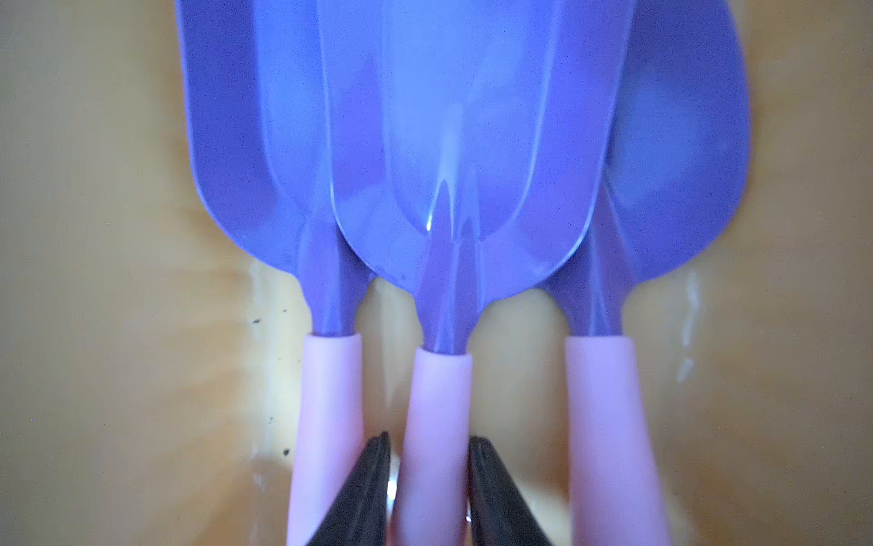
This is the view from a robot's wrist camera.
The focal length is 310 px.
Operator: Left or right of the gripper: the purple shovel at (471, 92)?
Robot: right
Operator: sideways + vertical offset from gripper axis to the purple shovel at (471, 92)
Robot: right 0.011 meters / up 0.092 meters
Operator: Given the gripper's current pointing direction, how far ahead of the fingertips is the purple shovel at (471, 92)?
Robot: 0.034 meters
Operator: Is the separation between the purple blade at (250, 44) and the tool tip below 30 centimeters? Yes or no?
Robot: yes
